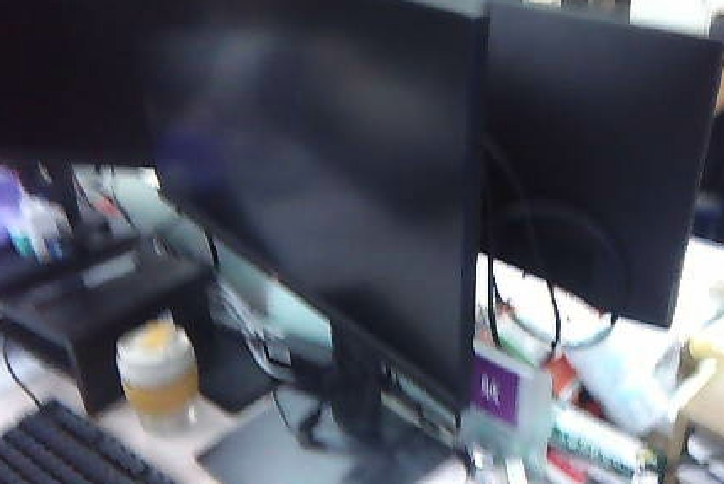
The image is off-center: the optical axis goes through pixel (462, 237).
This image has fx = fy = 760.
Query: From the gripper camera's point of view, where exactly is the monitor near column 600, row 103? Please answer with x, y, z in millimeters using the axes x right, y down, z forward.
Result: (141, -136, 782)
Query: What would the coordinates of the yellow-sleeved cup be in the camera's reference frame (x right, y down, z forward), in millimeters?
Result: (-361, 141, 905)
